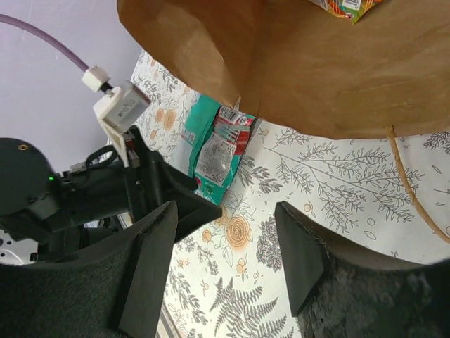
**Determine if the end effector, advanced 11 centimeters along its pointing direction, would still be short of the bag located at 306,70. (yes/no)**
yes

**In which lateral direction, left or right, does the bag located at 306,70 sit relative to the gripper? Tell me briefly.**
Going by the photo, right.

